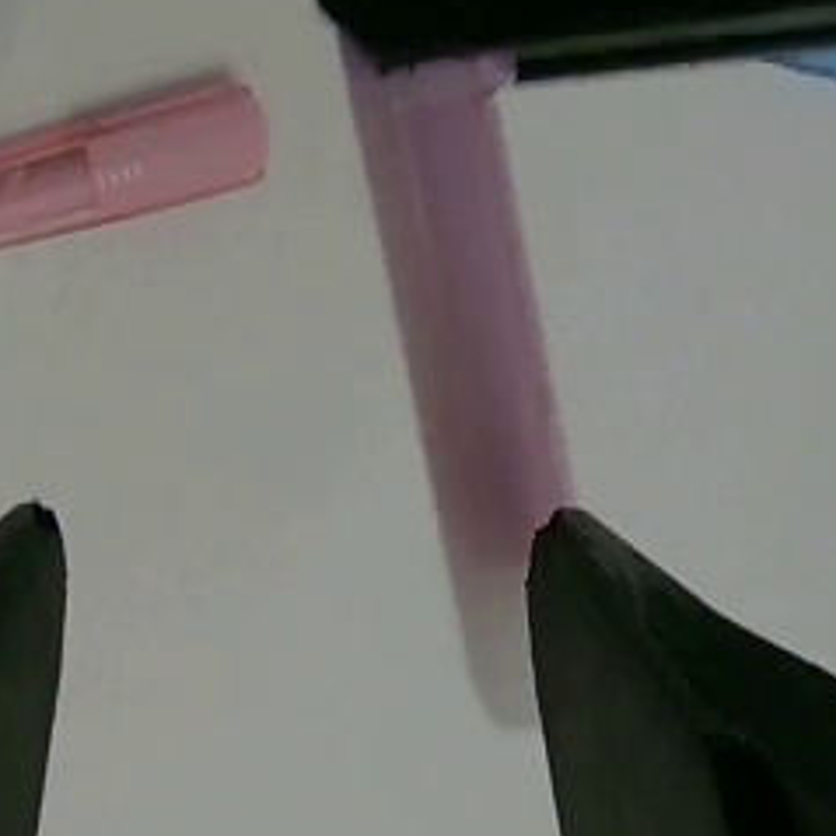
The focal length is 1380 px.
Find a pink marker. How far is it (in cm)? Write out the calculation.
Location: (152, 155)
Edges: (82, 116), (111, 220)
Size in pixels = √((111 - 82)² + (220 - 116)²) = 108 px
Physical size ≈ 2.6 cm
Distance from the camera = focal length · physical size / size in pixels = 1380 · 2.6 / 108 = 33.2 cm
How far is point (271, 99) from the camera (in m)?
0.357
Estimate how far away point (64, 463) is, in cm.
35.3
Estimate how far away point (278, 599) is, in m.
0.402
